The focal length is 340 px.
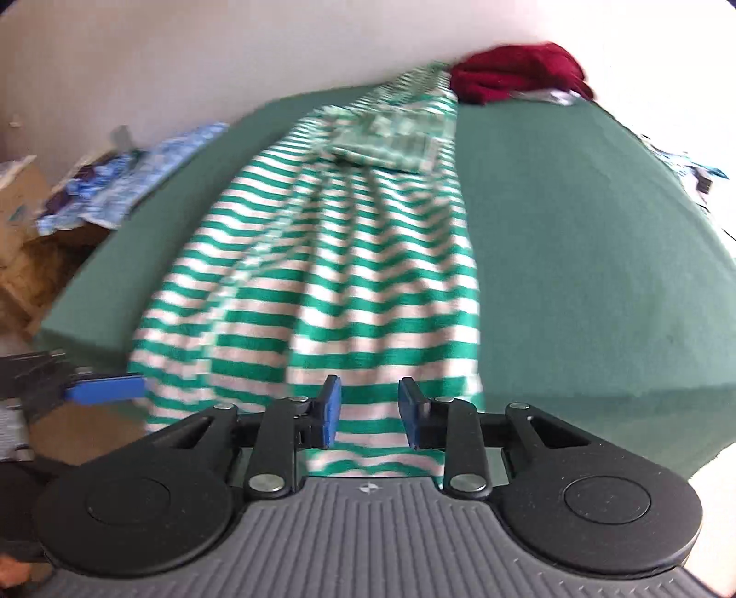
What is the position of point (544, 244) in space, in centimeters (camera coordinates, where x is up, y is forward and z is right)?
(4.1, 21.9, 12.2)

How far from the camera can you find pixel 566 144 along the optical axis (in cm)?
33.0

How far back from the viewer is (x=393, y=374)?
0.162m

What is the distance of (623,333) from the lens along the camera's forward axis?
15.9 centimetres

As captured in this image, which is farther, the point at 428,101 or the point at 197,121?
the point at 197,121

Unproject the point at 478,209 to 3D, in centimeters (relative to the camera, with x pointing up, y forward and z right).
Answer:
(7.4, 25.9, 8.5)

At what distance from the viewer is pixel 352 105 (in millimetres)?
541

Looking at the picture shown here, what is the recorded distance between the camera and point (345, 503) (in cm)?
5.3

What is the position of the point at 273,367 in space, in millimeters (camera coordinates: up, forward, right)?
(-36, 182, -54)

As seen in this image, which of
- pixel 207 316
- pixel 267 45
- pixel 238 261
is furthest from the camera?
pixel 267 45

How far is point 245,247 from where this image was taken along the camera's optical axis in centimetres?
26.3

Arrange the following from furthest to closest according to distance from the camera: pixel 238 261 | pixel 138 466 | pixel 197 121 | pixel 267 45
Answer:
pixel 197 121, pixel 267 45, pixel 238 261, pixel 138 466

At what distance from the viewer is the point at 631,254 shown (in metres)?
0.197

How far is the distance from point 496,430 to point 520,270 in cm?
15.0

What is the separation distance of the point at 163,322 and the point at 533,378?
0.243 metres

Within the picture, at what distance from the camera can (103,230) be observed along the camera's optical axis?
55.5 centimetres

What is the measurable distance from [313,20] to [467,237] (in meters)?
0.721

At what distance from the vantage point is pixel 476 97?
464 millimetres

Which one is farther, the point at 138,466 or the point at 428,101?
the point at 428,101

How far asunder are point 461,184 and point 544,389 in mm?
204

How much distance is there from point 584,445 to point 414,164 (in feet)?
0.927

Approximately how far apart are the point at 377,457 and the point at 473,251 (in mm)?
148

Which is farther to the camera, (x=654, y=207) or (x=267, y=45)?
(x=267, y=45)
